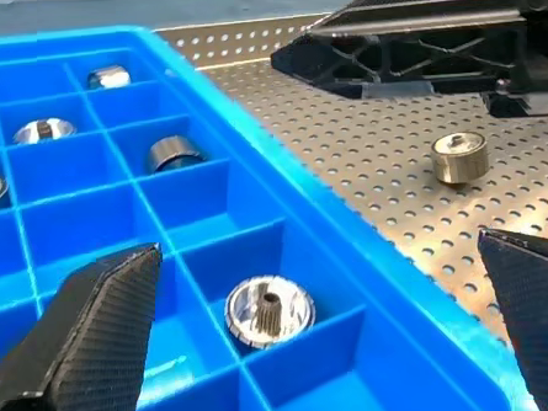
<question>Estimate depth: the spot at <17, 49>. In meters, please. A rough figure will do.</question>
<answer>0.34 m</answer>
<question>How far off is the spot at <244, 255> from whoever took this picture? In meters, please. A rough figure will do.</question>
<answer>0.21 m</answer>
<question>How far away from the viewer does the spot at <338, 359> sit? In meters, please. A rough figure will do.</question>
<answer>0.19 m</answer>
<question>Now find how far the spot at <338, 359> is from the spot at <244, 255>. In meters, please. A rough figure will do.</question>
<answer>0.06 m</answer>
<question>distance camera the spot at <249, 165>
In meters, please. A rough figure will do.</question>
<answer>0.24 m</answer>
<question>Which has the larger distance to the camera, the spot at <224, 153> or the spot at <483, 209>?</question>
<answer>the spot at <483, 209></answer>
